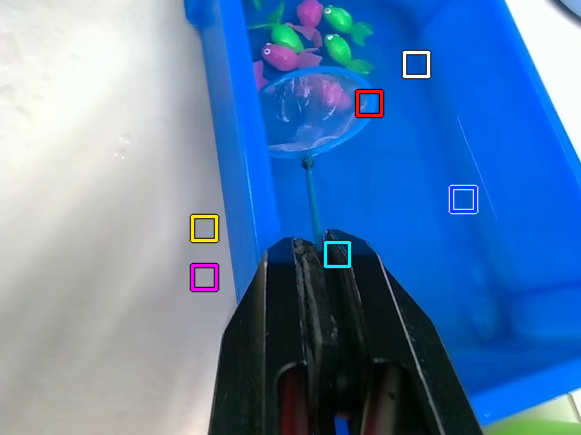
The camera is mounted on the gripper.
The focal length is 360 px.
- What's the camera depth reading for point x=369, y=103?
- 0.184m
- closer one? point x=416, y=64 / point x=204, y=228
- Point x=204, y=228
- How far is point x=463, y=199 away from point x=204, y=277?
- 0.178m
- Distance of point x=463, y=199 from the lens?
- 0.246m
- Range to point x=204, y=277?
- 0.187m
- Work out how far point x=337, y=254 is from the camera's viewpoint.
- 0.077m
